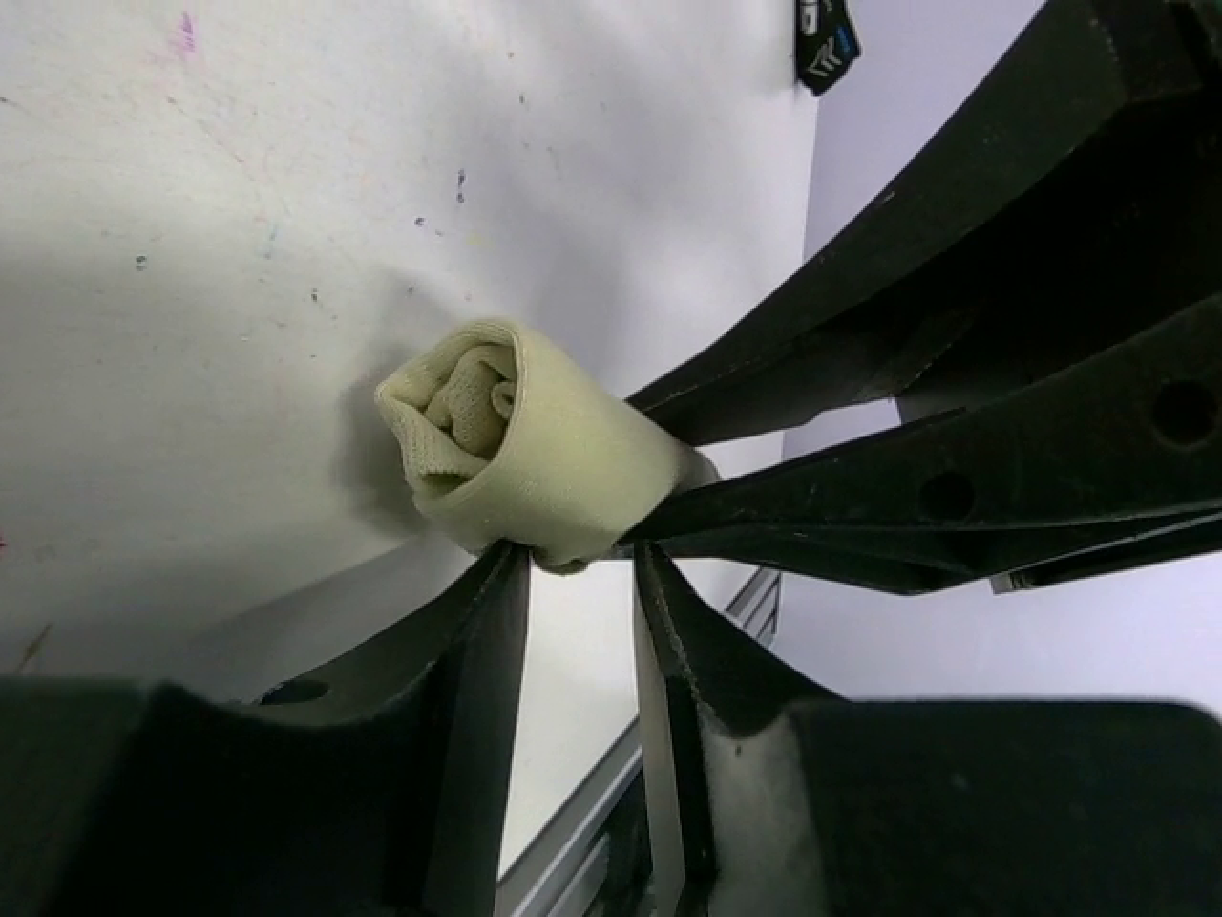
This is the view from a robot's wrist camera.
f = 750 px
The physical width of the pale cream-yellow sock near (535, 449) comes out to 0.049m.
